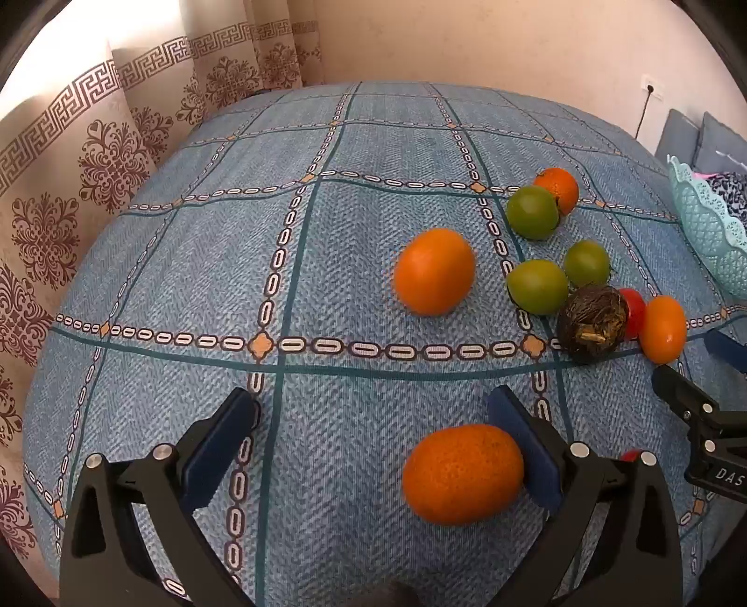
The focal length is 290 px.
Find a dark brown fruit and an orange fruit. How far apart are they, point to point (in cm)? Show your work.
Dark brown fruit: pixel (592, 319), depth ~ 9.8 cm
Orange fruit: pixel (434, 272), depth ~ 11.3 cm
Offset across the image ~ 7.4 cm
Depth offset = 11.3 - 9.8 = 1.5 cm
Straight-line distance = sqrt(offset across the image**2 + depth offset**2) = sqrt(7.4**2 + 1.5**2) = 7.6 cm
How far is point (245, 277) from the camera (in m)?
0.15
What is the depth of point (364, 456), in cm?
9.8
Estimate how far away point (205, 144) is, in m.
0.27
